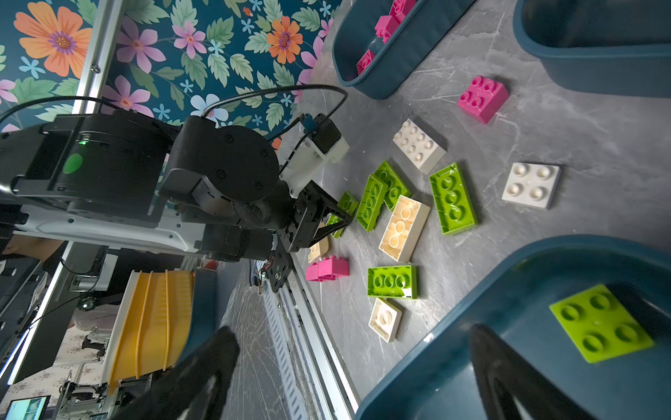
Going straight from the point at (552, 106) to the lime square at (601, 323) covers 15.8 cm.
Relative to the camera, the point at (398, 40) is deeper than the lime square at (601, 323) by 15.3 cm.
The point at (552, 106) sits 18.6 cm from the camera.
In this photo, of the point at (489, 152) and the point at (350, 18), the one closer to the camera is the point at (489, 152).
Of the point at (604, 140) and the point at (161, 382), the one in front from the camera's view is the point at (161, 382).
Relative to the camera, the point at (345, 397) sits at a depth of 29.1 cm.
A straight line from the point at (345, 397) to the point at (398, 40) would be 41.0 cm long.
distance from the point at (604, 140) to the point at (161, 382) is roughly 27.2 cm
